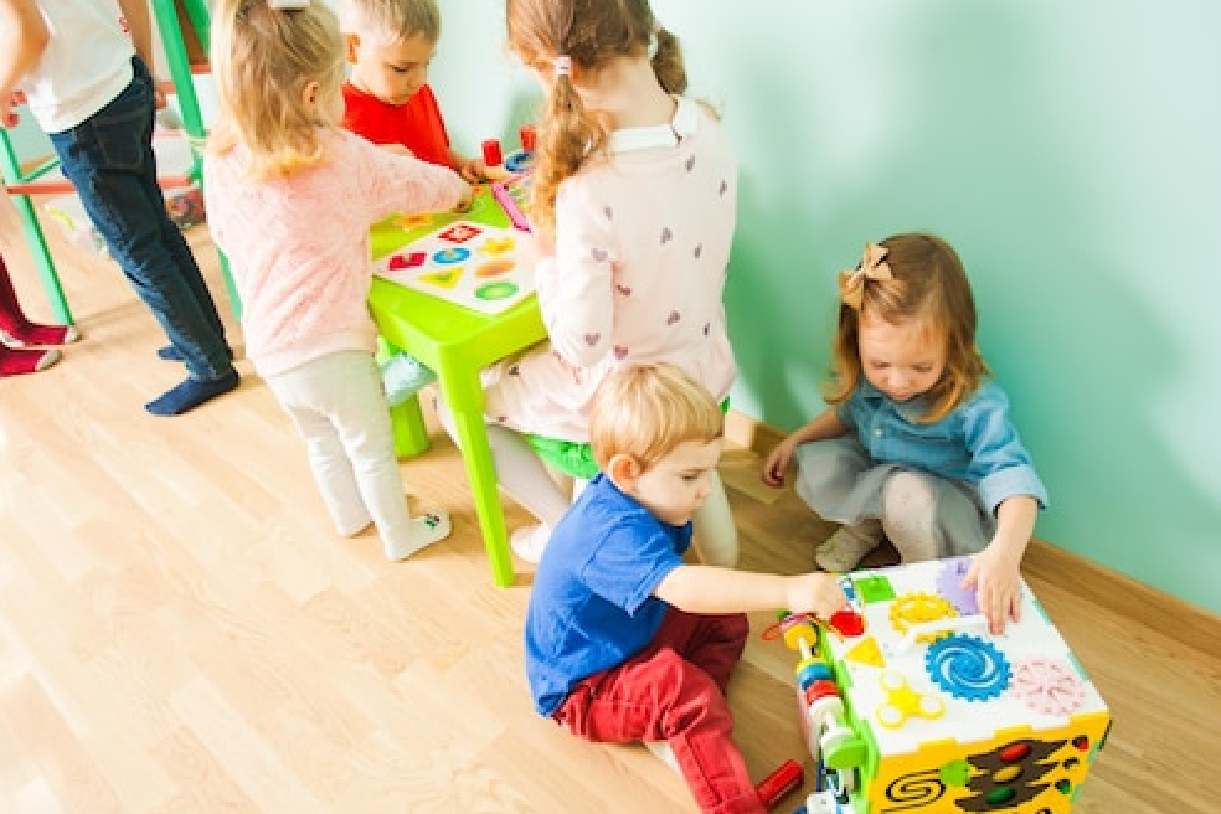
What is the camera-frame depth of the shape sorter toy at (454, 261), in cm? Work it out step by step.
Edge pixels: (395, 251), (532, 296)
Real size across the line of sight ≈ 22.3 cm
Apparent size = √((532 - 395)² + (296 - 251)²) = 144 px
Focal length ≈ 910 px
Distance = focal length × real size / apparent size = 910 × 22.3 / 144 = 140.9 cm
